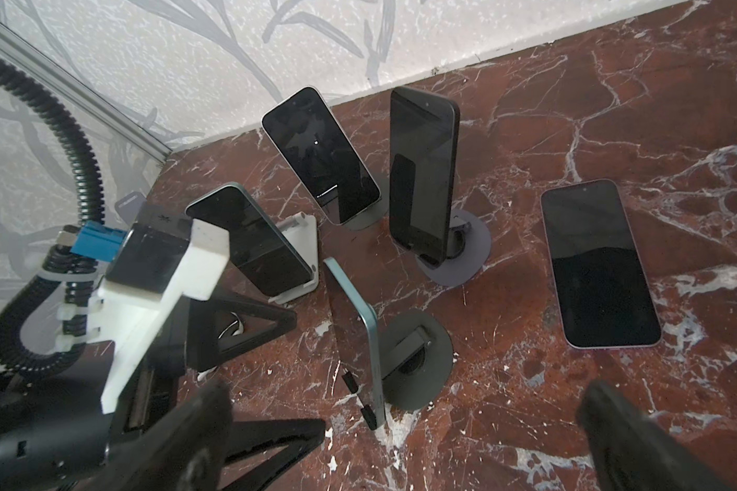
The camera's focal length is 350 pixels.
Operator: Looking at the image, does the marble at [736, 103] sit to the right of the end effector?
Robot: yes
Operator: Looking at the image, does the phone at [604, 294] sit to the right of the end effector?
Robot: yes
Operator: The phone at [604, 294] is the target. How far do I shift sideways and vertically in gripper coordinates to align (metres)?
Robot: right: 0.170 metres, down: 0.118 metres
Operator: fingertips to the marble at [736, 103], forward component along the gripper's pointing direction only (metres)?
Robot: 0.285 metres
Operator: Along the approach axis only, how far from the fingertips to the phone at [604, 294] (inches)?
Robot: 6.8 inches
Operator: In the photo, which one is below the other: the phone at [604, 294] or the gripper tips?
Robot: the gripper tips
